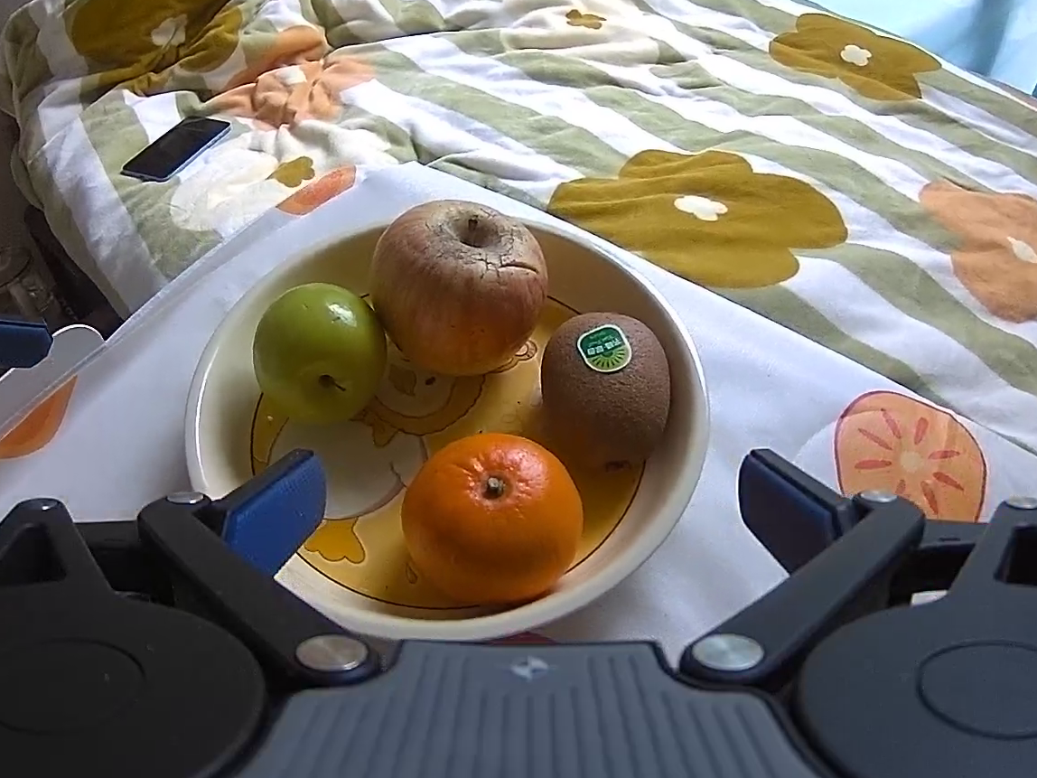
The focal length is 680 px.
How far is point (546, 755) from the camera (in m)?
0.04
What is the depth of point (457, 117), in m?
0.82
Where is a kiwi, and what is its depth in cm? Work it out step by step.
Location: (605, 381)
Endpoints: (601, 312), (610, 465)
Size in the image = √((610 - 601)² + (465 - 312)²) = 153 px
Actual size ≈ 5.8 cm
Depth = focal length × actual size / size in the image = 680 × 5.8 / 153 = 25.8 cm
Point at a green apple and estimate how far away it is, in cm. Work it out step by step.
Location: (318, 350)
Endpoints: (319, 283), (319, 424)
Size in the image = 424 - 283 = 141 px
Actual size ≈ 5.4 cm
Depth = focal length × actual size / size in the image = 680 × 5.4 / 141 = 26.0 cm
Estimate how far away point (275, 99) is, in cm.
84.5
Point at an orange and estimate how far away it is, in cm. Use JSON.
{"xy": [490, 517], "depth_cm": 19.5}
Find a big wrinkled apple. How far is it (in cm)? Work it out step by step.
Location: (458, 284)
Endpoints: (370, 277), (545, 299)
Size in the image = √((545 - 370)² + (299 - 277)²) = 176 px
Actual size ≈ 6.9 cm
Depth = focal length × actual size / size in the image = 680 × 6.9 / 176 = 26.7 cm
